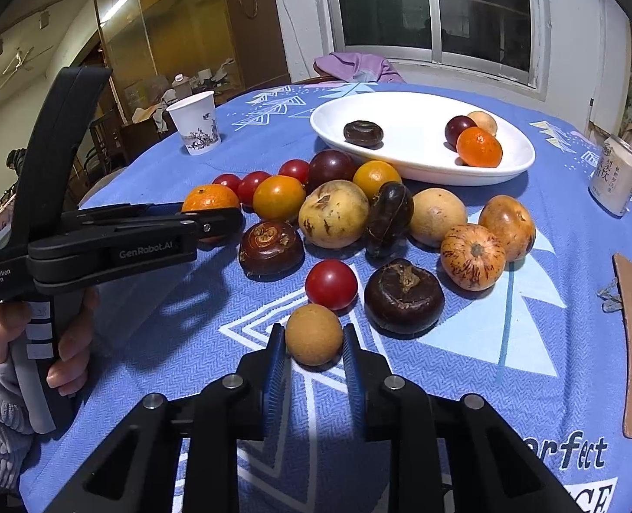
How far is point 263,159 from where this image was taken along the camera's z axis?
0.290 meters

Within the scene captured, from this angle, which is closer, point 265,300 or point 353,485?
point 353,485

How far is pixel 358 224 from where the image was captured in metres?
0.154

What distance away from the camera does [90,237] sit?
79mm

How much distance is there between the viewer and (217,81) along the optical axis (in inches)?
49.69

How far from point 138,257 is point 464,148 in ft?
0.835

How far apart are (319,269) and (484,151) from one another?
0.602ft

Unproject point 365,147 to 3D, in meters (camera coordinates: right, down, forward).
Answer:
(0.050, -0.111, 0.253)

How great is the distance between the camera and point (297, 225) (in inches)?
7.70

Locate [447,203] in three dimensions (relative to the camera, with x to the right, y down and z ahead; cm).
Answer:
(8.3, -3.4, 15.3)

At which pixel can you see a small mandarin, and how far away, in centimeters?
(479, 146), 18.9 centimeters

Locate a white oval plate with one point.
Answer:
(408, 159)

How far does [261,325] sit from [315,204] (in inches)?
3.05

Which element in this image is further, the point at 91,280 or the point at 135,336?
the point at 135,336

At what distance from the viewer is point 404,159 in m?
0.179

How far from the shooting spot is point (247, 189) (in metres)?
0.206

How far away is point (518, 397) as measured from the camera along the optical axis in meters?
0.090

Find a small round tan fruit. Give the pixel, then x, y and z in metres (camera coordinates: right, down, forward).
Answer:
(313, 335), at (-0.001, 0.034, 0.111)

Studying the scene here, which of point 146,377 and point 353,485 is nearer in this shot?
point 353,485

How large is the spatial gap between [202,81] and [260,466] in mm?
1860
